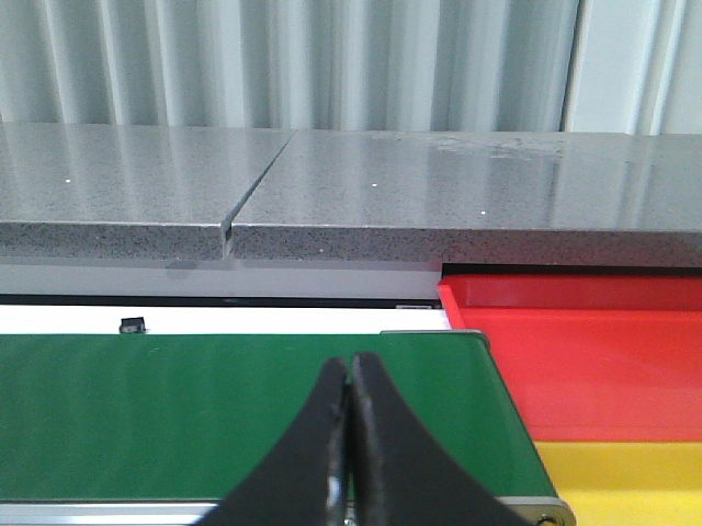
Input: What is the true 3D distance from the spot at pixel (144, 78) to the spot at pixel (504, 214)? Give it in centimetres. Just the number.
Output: 86.0
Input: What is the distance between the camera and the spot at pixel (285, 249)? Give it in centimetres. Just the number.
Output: 54.1
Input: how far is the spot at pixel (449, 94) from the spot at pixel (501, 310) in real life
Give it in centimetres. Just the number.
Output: 66.1
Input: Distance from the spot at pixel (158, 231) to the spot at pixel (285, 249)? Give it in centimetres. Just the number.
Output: 12.5
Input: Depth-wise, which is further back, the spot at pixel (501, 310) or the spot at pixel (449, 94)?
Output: spot at pixel (449, 94)
